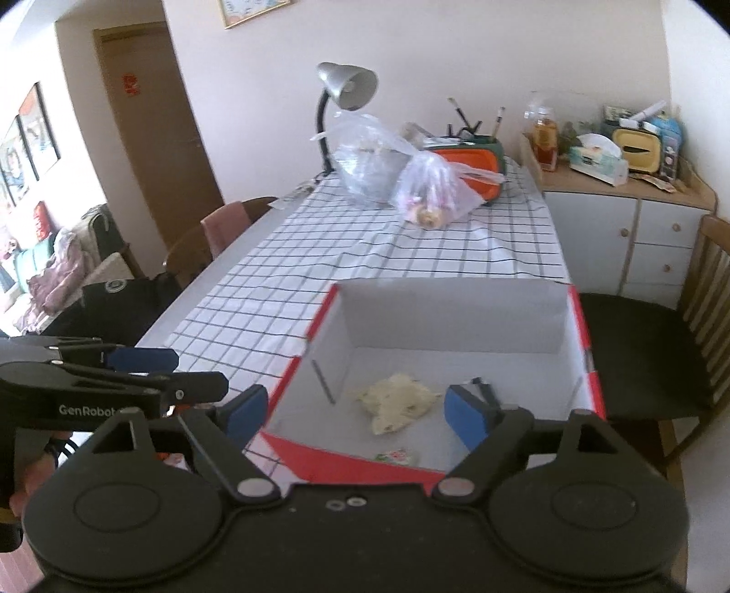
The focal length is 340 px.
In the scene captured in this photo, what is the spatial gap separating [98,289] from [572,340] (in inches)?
44.71

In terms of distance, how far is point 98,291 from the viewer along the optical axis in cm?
80.8

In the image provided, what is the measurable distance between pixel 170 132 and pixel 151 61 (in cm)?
67.2

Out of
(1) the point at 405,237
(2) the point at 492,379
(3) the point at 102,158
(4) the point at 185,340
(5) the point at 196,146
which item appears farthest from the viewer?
(5) the point at 196,146

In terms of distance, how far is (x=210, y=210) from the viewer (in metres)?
2.632

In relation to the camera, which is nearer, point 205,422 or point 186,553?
point 186,553

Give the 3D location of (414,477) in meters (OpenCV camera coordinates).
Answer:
(0.040, 0.118, 0.220)

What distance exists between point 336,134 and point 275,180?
562 mm

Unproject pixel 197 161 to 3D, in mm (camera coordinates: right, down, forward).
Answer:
(-1340, -1242, 2410)

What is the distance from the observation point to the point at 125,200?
180.5 cm

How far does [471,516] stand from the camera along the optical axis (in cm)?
4.9

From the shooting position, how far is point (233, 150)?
125.4 cm

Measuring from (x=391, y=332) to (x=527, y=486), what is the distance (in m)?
0.382

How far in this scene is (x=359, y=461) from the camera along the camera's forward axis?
0.227 metres

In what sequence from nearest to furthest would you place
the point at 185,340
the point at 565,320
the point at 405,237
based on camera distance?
1. the point at 565,320
2. the point at 185,340
3. the point at 405,237

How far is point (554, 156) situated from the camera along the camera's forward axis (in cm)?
75.3

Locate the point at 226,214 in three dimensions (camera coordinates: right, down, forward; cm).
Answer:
(-43.3, -31.6, 102.0)

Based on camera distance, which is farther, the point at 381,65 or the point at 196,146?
the point at 196,146

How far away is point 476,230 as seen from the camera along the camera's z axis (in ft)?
2.134

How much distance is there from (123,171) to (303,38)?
1.629 meters

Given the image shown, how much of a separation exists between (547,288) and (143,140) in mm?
2603

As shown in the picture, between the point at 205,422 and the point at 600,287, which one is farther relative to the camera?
the point at 600,287

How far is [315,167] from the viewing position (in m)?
1.218
